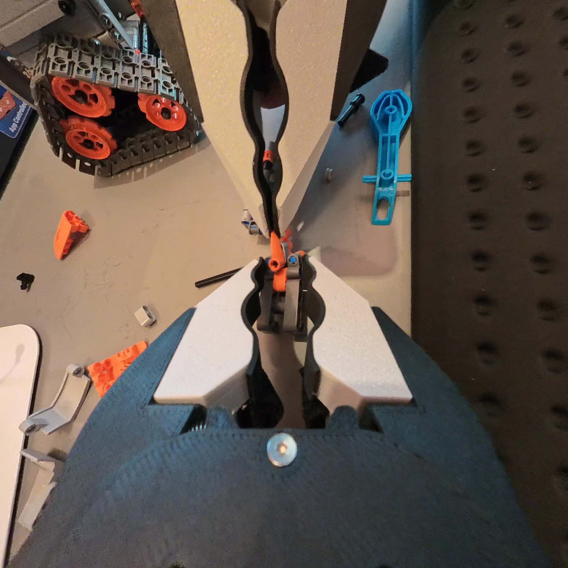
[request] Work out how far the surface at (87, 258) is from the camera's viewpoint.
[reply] Somewhere near 21.3cm.
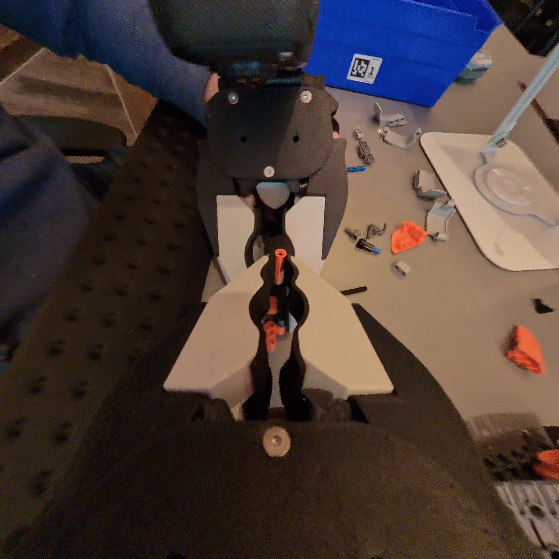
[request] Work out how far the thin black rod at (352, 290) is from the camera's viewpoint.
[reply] Somewhere near 21.2cm.
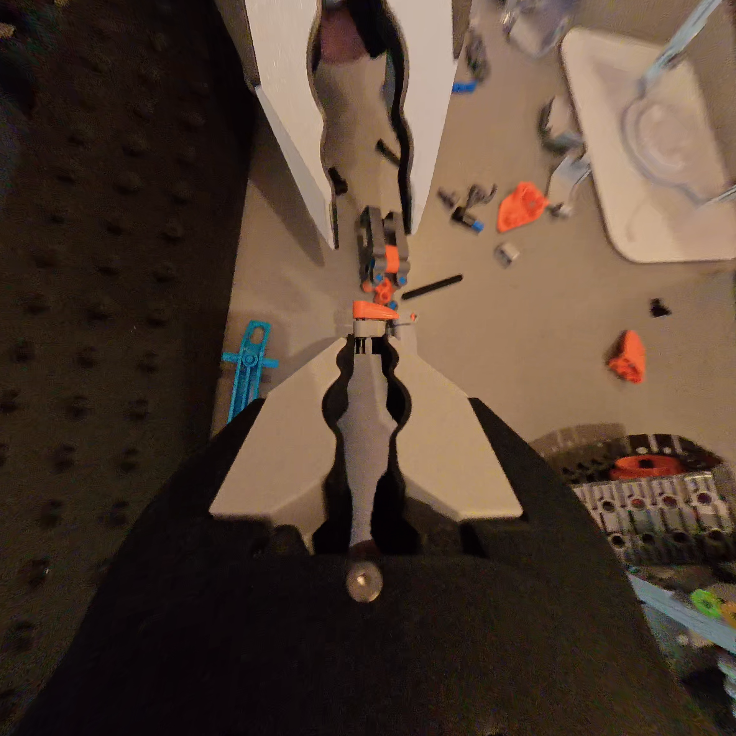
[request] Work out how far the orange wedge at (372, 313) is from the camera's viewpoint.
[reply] Somewhere near 14.8cm.
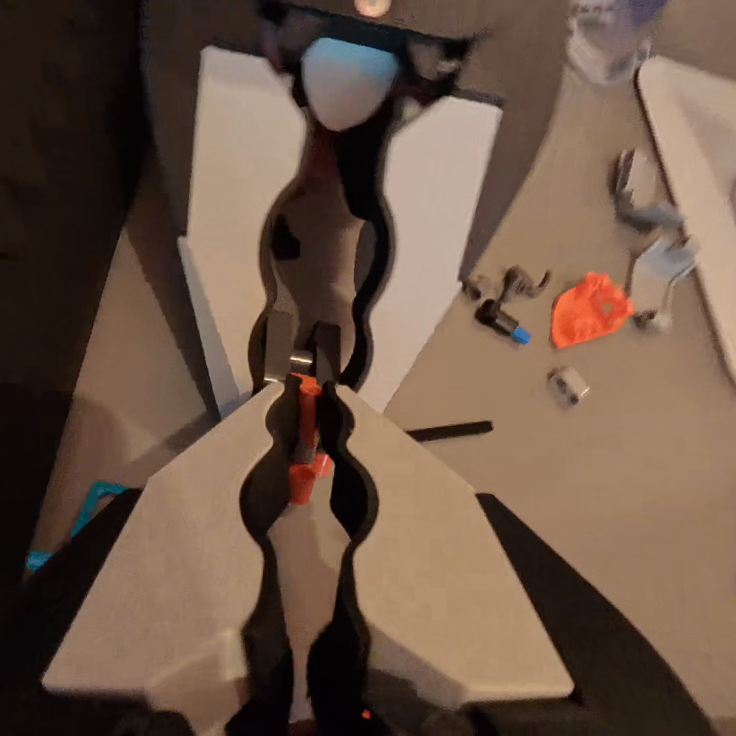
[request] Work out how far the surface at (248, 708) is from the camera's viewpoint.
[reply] Somewhere near 13.6cm.
